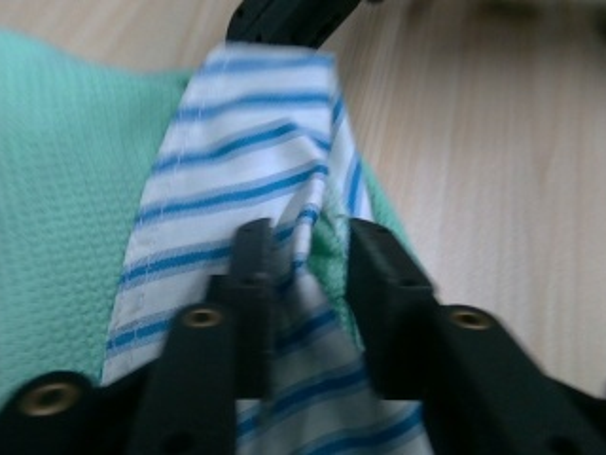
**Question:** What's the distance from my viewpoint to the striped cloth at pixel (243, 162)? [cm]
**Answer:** roughly 10.0 centimeters

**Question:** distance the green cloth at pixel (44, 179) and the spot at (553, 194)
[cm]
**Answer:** roughly 19.0 centimeters

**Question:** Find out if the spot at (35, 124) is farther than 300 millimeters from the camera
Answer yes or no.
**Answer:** no

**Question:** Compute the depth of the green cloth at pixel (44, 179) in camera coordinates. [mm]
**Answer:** roughly 124 millimeters

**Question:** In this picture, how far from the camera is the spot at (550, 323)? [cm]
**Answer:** roughly 15.0 centimeters

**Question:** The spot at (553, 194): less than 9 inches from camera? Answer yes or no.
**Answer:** yes

